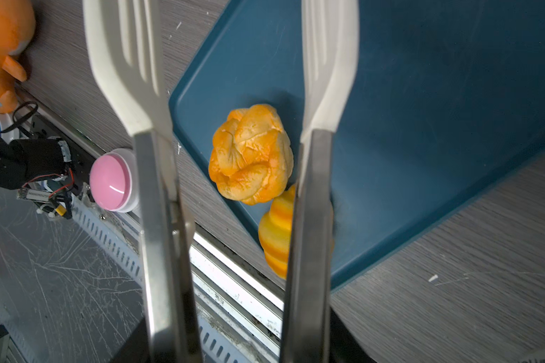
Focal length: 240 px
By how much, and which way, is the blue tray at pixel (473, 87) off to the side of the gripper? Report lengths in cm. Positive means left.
-17.7
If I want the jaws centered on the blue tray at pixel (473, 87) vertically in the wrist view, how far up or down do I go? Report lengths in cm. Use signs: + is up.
5.0
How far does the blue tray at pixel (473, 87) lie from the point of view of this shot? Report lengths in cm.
17.7
